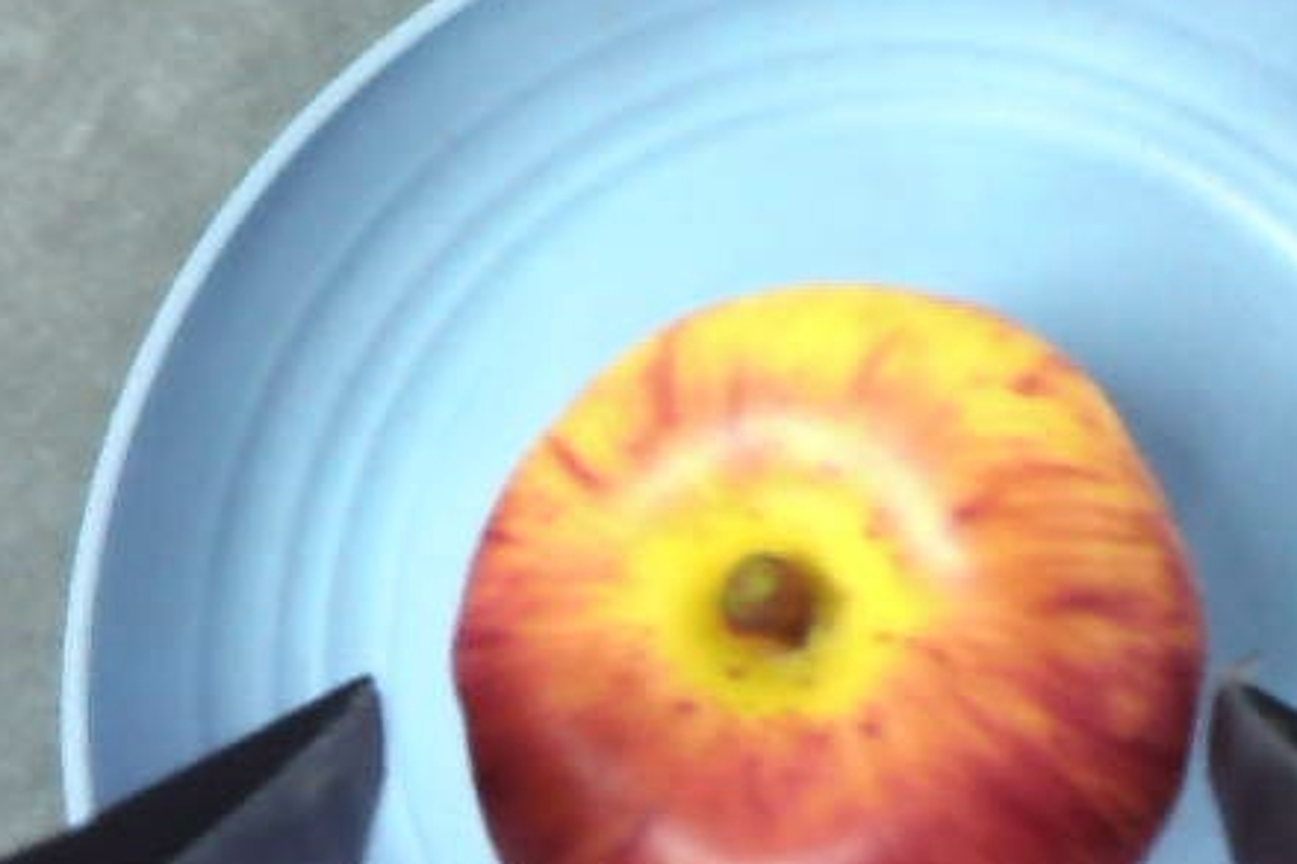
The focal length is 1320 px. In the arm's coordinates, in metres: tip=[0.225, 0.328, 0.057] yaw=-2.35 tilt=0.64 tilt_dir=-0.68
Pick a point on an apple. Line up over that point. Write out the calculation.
Apple: at (832, 653)
Spot straight below the gripper: (809, 712)
Gap right in the image ≈ 0.004 m
Gap up in the image ≈ 0.003 m
Image right, in the arm's axes = (cos(yaw), sin(yaw)) = (cos(-2.35), sin(-2.35)) = (-0.703, -0.711)
Image up, in the arm's axes = (-sin(yaw), cos(yaw)) = (0.711, -0.703)
Move = gap right × image right + gap up × image up = 0.004 × (-0.703, -0.711) + 0.003 × (0.711, -0.703) = (-0.001, -0.005) m
New position = tip + move = (0.225, 0.328) + (-0.001, -0.005) = (0.224, 0.323) m
Length of the move = √((-0.001)² + (-0.005)²) = 0.005 m
Lined up before moving (within 0.02 m)? 0.005 < 0.02, so yes
